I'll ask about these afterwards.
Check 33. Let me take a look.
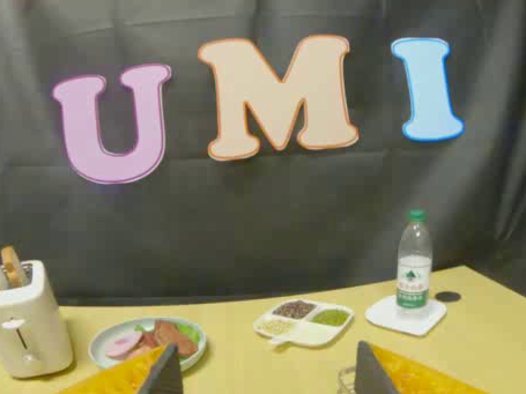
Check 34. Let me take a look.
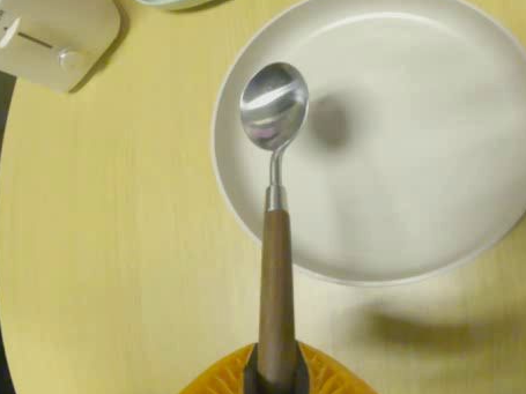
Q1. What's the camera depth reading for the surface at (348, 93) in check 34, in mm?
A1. 240

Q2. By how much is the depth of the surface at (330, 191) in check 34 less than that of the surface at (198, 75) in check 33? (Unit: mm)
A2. 596

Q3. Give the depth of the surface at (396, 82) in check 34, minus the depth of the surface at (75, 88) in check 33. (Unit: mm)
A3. -599

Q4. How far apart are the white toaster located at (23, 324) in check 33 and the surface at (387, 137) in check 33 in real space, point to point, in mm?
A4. 863

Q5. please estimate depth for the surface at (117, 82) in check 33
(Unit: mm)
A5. 827

